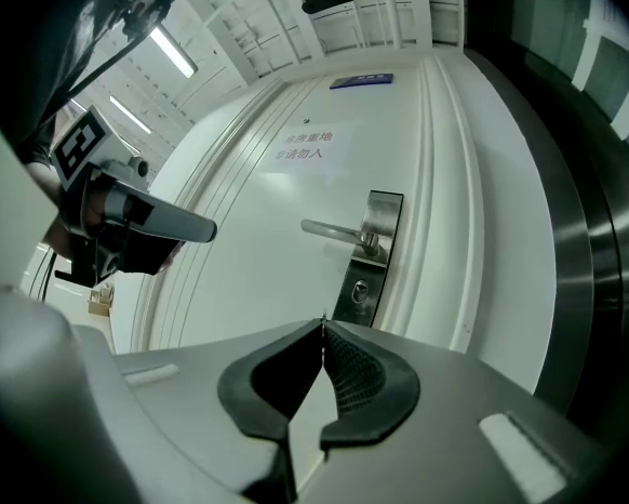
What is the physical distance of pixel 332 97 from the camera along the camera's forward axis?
1.752 ft

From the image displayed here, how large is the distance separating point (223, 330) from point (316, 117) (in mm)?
762

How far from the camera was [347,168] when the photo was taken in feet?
1.221

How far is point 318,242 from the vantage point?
1.105 ft

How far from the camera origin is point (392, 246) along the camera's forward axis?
0.270 metres

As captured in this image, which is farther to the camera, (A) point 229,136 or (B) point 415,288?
(A) point 229,136

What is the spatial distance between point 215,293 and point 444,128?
71.4 cm

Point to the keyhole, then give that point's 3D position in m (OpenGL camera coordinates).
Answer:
[358, 289], at (0.075, -0.065, -0.271)

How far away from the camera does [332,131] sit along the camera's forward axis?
1.462ft

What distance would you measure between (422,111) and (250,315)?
68.7 centimetres

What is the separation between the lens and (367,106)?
43.3 centimetres

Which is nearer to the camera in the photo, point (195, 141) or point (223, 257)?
point (223, 257)

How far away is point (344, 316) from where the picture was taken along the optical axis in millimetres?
266

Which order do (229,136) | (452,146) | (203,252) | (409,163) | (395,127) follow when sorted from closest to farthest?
(452,146)
(409,163)
(395,127)
(203,252)
(229,136)

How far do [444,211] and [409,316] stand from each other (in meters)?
0.175

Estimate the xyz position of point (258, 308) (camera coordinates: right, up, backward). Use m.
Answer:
(-0.122, -0.125, -0.342)

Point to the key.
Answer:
(323, 317)

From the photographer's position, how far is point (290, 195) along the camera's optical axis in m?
0.413

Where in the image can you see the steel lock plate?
[370,254]

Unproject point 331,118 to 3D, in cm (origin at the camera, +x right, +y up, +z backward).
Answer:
(5.4, 47.6, -47.4)
